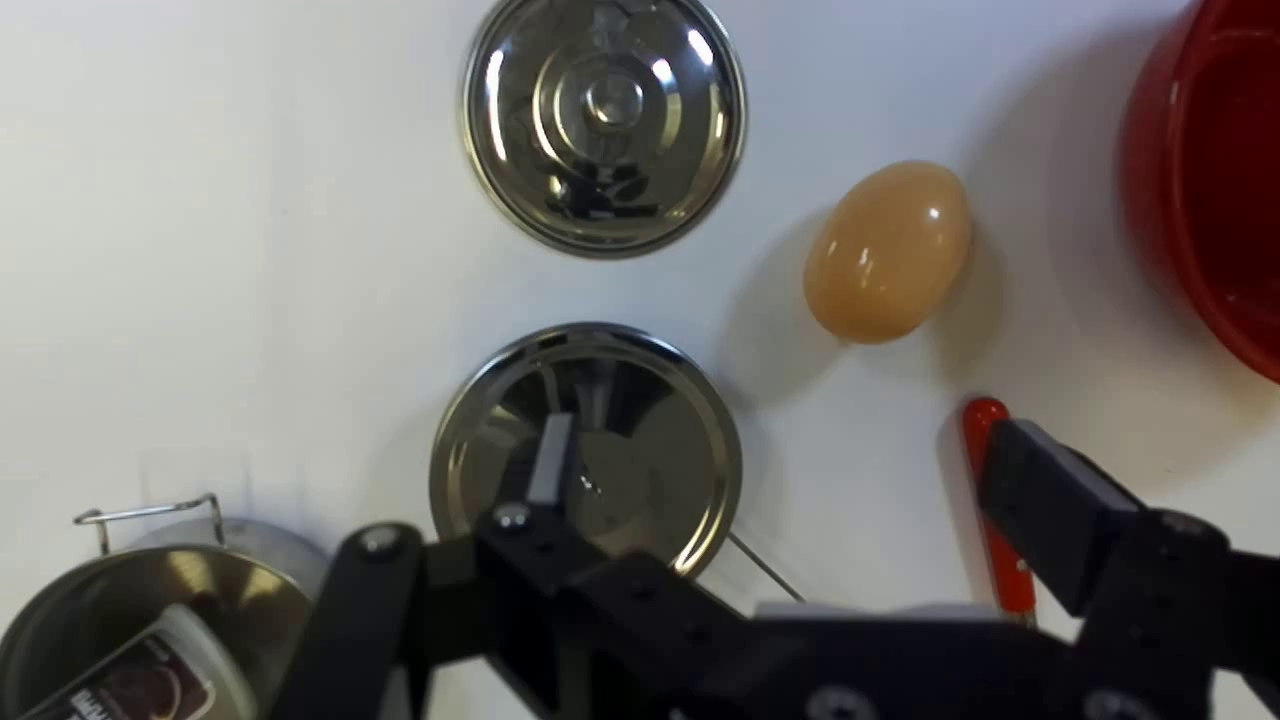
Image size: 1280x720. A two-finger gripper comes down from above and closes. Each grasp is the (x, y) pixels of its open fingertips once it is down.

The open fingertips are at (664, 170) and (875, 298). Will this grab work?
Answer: No

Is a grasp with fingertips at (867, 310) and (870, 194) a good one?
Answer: No

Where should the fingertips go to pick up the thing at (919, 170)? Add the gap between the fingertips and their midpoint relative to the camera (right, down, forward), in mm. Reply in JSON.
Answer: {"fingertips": [[863, 367], [875, 133]], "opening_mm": 78, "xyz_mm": [77, -37, 248]}

